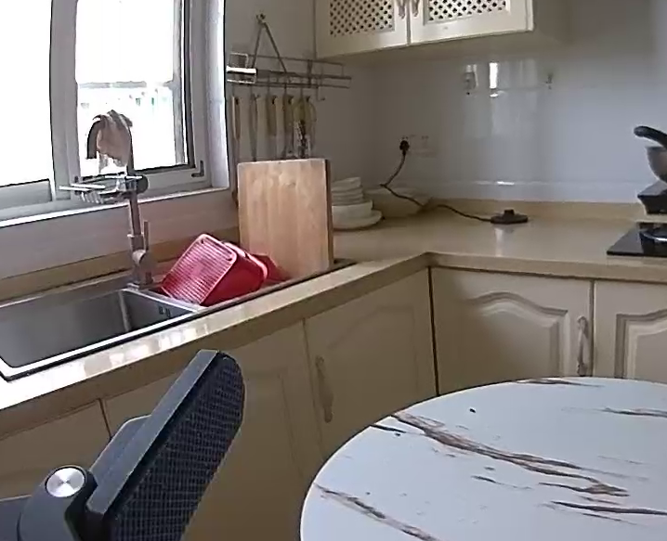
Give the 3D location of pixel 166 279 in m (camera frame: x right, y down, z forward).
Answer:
(-0.391, 0.028, 1.336)

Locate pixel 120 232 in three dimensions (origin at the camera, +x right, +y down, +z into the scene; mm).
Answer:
(-531, -79, 1389)

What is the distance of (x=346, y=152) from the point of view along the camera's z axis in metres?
2.026

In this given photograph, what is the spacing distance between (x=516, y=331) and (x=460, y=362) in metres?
0.180

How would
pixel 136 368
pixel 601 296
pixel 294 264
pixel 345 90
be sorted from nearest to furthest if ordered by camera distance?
1. pixel 136 368
2. pixel 601 296
3. pixel 294 264
4. pixel 345 90

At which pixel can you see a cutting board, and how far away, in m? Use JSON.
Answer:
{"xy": [283, 210], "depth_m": 1.380}

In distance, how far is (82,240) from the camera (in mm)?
1321

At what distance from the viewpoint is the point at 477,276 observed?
1.314 m

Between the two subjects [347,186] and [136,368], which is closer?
[136,368]

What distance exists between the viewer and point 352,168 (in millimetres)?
1930

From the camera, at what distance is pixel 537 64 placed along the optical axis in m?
1.652

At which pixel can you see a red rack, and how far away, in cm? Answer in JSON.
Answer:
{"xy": [215, 267], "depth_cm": 125.4}

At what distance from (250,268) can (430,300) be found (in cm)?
45.8

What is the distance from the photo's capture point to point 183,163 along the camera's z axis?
1.587m

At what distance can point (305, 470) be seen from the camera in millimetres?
1207

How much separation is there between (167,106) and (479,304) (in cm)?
107.9

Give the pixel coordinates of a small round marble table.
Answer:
[555,532]

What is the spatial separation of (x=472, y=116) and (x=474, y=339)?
0.831m

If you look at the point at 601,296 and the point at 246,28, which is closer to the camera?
the point at 601,296

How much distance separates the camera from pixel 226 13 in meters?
1.596
